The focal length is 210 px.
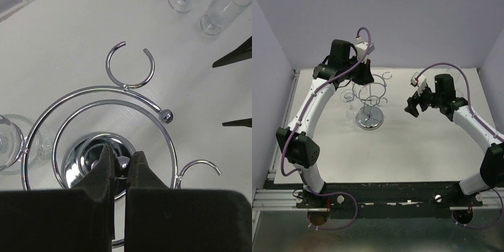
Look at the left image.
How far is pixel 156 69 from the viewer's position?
479mm

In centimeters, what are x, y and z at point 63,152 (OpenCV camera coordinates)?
(-12.5, 5.2, 41.8)

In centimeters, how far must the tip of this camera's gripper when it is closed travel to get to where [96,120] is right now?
29.8

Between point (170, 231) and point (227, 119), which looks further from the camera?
point (227, 119)

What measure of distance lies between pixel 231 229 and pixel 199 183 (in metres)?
0.47

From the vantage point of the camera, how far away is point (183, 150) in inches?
18.09

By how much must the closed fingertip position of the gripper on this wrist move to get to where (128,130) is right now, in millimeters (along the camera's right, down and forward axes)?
(3, -11, 297)

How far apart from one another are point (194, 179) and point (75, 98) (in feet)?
1.04

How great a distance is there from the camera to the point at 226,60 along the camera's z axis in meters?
0.27

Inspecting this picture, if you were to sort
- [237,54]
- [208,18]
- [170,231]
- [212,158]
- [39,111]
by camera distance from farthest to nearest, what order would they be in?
[208,18] → [212,158] → [39,111] → [237,54] → [170,231]

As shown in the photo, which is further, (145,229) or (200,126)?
(200,126)

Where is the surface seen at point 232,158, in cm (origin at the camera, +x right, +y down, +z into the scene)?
(25.6, 7.8, 47.7)

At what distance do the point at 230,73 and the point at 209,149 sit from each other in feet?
0.68

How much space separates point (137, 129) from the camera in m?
0.45

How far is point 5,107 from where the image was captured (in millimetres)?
414

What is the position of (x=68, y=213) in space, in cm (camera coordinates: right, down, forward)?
(-0.9, 1.4, 3.2)

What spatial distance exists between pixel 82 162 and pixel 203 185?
27.4 cm

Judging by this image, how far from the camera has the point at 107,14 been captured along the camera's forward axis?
47.9 cm

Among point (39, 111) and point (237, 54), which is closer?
point (237, 54)

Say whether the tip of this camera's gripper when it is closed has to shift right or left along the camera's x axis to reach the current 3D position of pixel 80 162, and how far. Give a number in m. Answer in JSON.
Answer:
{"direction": "left", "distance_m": 0.092}

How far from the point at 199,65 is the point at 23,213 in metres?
0.54

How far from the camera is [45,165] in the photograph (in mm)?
409

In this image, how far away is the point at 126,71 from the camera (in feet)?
1.53

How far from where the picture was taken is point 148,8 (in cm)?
50.0

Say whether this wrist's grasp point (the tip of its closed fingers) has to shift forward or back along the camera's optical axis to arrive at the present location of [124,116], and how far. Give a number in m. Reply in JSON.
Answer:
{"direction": "forward", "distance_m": 0.300}

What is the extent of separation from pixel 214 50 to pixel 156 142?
11.25 inches

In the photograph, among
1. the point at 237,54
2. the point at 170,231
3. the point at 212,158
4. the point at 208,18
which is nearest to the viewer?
the point at 170,231
